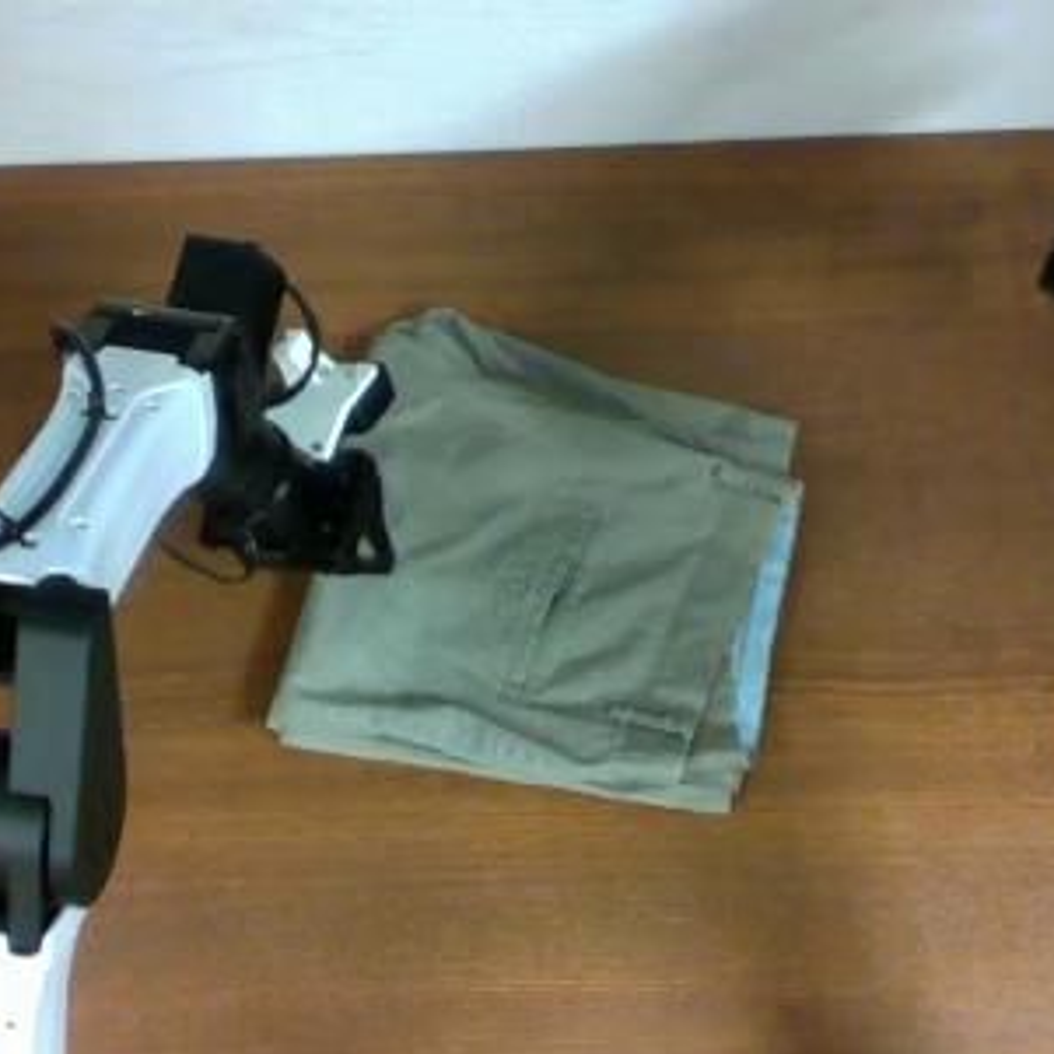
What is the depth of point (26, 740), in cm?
56.2
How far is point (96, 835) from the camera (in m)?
0.59
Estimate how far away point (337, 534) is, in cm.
87.0
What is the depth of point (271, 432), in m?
0.85
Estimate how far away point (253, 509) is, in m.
0.85
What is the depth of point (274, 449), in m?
0.84
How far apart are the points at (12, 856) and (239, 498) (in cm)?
30.9
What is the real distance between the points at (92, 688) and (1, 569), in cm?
5.8
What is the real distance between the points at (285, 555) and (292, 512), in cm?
2.9
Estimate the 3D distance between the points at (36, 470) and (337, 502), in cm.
26.5
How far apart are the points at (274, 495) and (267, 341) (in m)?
0.08
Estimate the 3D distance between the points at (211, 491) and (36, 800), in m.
0.29
